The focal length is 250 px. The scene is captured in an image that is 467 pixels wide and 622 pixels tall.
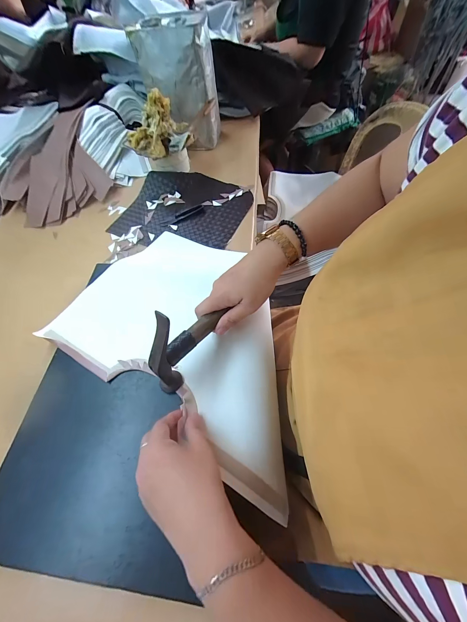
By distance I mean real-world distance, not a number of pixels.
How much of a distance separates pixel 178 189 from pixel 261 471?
56.9 cm

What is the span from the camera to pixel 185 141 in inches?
20.60

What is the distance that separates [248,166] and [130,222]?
35.9 cm

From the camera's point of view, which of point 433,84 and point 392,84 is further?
point 392,84

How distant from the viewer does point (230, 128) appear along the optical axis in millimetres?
684

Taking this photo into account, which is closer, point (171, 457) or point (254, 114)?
point (171, 457)

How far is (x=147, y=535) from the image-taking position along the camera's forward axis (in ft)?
0.852

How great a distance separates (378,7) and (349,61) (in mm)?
1544

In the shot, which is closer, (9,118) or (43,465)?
(43,465)

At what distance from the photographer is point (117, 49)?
23.38 inches

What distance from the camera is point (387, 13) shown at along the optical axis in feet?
5.755

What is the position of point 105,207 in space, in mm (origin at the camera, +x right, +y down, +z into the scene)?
(-299, -242, 577)

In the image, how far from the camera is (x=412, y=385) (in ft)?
0.459

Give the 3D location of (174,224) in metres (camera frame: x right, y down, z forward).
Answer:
(-0.124, -0.181, 0.518)

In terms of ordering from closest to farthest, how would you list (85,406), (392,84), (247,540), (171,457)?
(247,540), (171,457), (85,406), (392,84)

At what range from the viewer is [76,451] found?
0.305m

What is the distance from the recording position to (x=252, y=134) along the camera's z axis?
67.8 cm

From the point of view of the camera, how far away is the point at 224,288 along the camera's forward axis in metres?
0.316

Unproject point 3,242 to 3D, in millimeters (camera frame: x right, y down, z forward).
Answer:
(-515, -153, 551)

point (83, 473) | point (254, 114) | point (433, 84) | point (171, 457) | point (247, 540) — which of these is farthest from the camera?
point (433, 84)

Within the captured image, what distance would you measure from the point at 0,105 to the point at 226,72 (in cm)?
77.9

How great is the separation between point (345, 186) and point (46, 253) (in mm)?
592

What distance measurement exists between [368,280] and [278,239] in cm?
15.4
